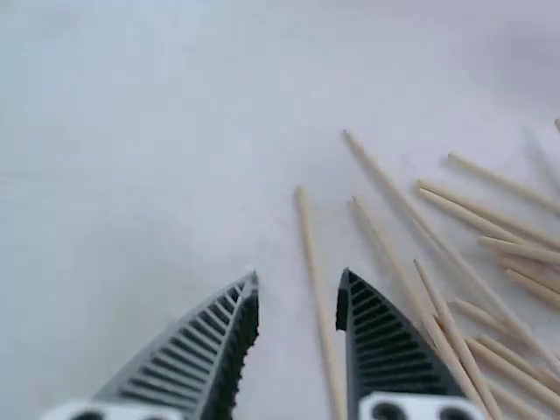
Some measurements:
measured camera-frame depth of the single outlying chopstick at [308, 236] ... 200 millimeters
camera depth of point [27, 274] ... 214 millimeters
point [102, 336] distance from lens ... 195 millimeters
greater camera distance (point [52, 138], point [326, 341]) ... Point [52, 138]
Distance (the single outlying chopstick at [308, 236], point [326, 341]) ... 50 millimeters
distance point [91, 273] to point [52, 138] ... 98 millimeters
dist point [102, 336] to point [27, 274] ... 59 millimeters
